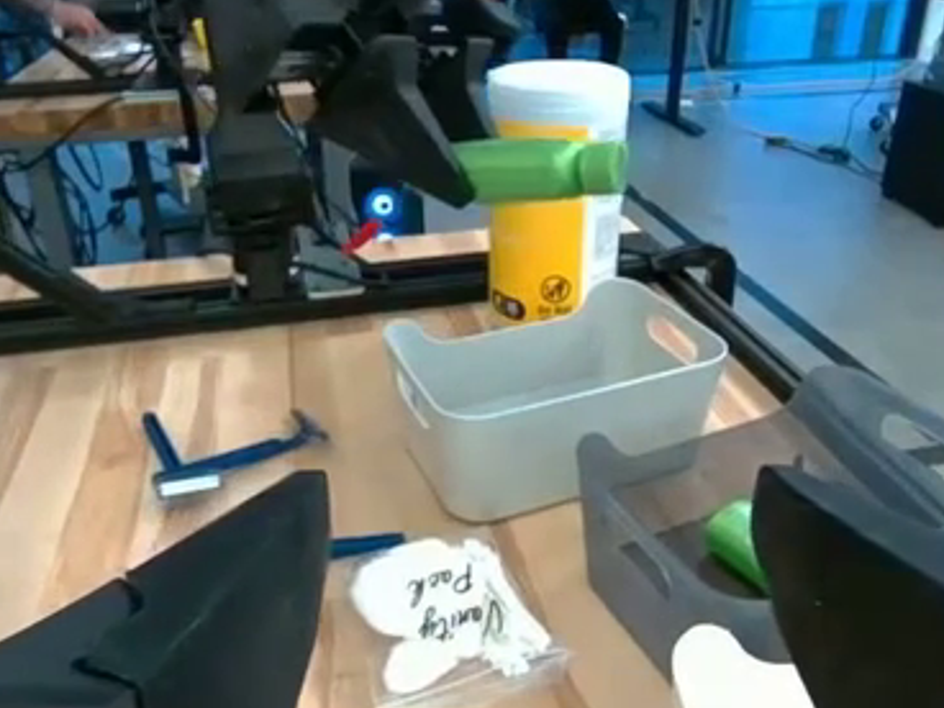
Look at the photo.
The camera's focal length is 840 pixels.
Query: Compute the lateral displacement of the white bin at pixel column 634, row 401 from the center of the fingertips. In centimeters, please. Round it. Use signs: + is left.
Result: -8
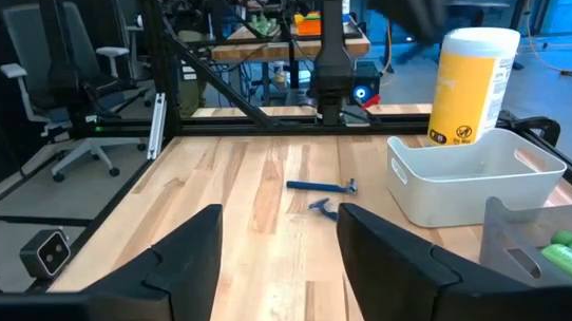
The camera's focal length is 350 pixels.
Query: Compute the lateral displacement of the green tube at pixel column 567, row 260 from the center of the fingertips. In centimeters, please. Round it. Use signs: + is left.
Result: -32
